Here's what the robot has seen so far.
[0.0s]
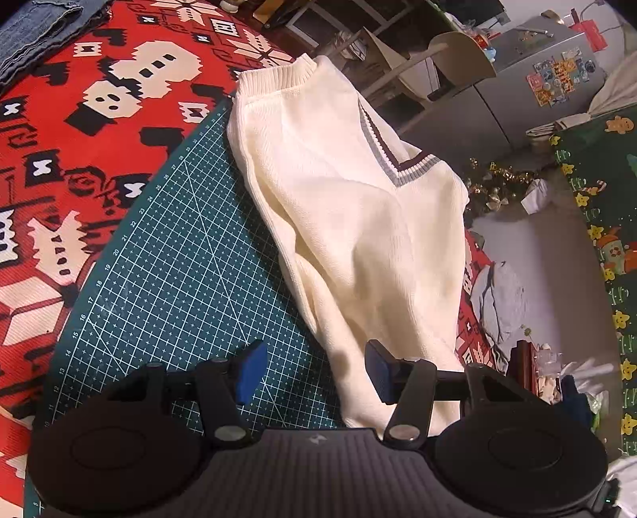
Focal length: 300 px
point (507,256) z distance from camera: 1301 mm.
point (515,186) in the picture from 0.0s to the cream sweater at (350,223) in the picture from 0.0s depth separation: 1061 mm.
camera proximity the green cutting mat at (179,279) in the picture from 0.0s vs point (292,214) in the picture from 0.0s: The green cutting mat at (179,279) in the picture from 0.0s.
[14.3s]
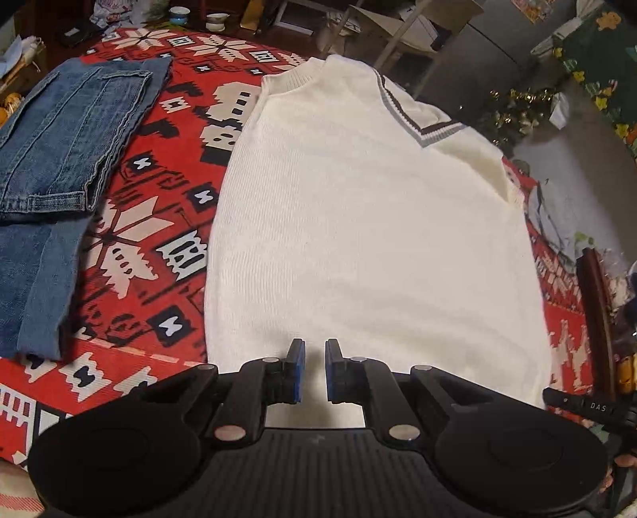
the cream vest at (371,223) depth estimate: 266 mm.
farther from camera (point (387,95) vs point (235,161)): Point (387,95).
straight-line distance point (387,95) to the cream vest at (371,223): 226 mm.
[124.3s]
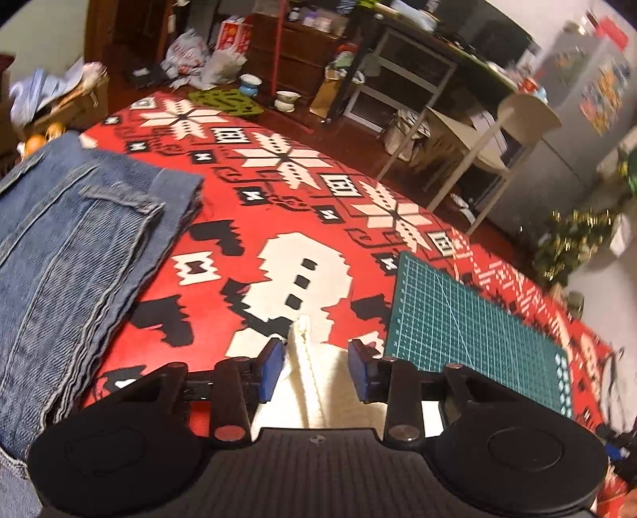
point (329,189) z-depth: 290 mm.
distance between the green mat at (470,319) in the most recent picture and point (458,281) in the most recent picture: 43 mm.
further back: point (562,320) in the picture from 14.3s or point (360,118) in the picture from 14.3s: Point (562,320) in the picture from 14.3s.
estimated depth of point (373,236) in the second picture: 261 mm.
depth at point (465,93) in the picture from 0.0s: 1217 mm.
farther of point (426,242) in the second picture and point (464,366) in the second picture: Point (426,242) in the second picture.
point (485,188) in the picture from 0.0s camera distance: 1394 mm.
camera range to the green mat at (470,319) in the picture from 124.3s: 258 mm.
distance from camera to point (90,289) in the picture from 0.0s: 122 mm.
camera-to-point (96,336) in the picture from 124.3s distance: 118 mm.
